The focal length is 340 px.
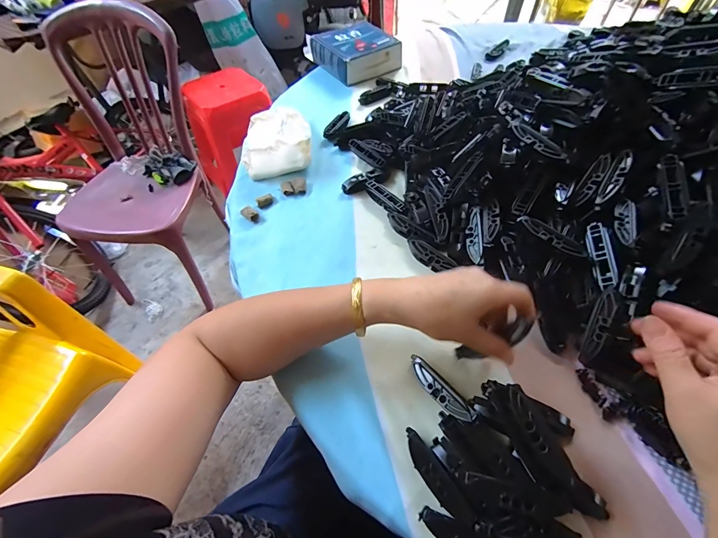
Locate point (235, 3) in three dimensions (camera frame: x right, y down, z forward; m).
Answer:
(-0.664, -1.431, 1.809)

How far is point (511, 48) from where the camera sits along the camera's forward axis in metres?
0.780

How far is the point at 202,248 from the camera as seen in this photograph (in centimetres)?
155.3

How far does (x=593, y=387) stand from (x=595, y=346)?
3.9 centimetres

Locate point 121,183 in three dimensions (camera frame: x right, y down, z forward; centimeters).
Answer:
(-83.9, -30.1, 118.6)

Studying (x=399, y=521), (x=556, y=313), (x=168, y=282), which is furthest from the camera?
(x=168, y=282)

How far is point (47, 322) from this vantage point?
827mm

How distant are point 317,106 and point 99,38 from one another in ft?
3.051

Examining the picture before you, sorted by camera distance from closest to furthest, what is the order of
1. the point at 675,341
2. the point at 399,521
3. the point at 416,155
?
the point at 675,341
the point at 399,521
the point at 416,155

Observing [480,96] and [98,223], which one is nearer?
[480,96]

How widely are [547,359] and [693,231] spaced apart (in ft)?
0.591

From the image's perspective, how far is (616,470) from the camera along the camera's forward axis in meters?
0.287

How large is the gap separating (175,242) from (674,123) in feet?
3.906

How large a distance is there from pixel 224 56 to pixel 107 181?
1238 mm

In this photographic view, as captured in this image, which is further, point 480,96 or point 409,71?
point 409,71

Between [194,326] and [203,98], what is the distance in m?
1.486

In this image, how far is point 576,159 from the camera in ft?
1.287

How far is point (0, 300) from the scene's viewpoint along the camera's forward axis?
1.123 meters

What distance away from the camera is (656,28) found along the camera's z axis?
0.581 meters

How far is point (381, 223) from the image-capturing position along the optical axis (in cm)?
45.7

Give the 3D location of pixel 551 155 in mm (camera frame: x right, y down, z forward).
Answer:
(220, -131, 386)

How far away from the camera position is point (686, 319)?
0.248 m

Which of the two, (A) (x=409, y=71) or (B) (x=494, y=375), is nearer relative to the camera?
(B) (x=494, y=375)
